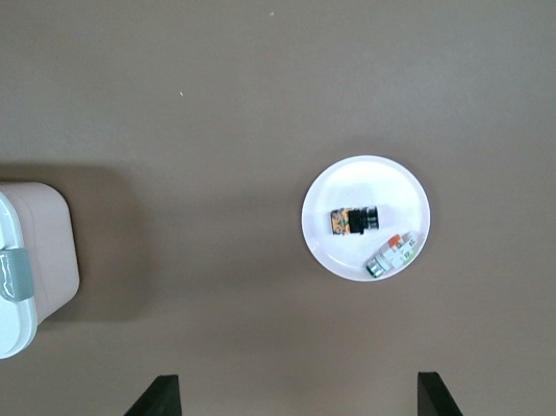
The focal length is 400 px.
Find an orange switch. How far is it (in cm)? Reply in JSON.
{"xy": [355, 221], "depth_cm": 57.5}
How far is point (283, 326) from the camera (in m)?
0.648
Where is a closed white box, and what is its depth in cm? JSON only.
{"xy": [16, 269], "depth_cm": 47.9}
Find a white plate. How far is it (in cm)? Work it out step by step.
Pixel: (355, 182)
Opposite edges: (301, 218), (430, 218)
Size in the image = 430 - 301 = 129 px
True size ≈ 18.7 cm
Depth = focal length * true size / size in the image = 400 * 18.7 / 129 = 58.0 cm
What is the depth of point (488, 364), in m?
0.644
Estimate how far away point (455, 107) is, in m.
0.556
